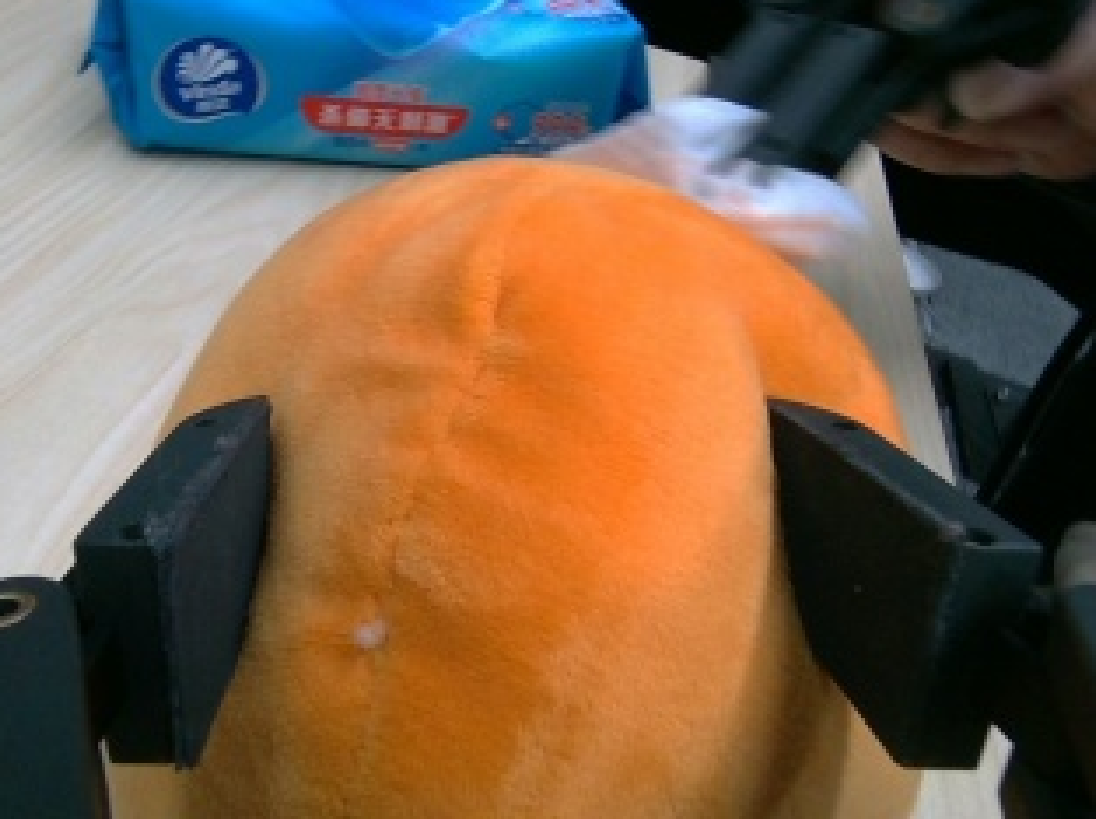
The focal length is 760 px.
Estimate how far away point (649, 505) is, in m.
0.076
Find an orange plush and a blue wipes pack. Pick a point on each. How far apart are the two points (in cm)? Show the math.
Orange plush: at (519, 337), depth ≈ 8.3 cm
Blue wipes pack: at (355, 71), depth ≈ 26.2 cm
Offset in the image plane ≈ 11.3 cm
Depth offset = 26.2 − 8.3 = 17.9 cm
Total distance = √(offset in the image plane² + depth offset²) = √(11.3² + 17.9²) = 21.2 cm
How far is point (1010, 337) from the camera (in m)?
1.451
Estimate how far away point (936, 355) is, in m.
1.368
